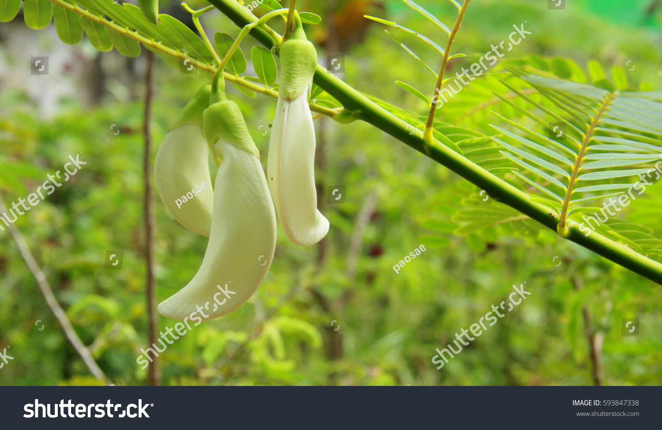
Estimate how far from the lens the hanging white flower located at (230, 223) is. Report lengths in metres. 0.188 m.
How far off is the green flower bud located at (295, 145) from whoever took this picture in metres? 0.191 m.
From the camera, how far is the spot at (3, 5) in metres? 0.255 m.
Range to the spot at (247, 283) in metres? 0.190 m.
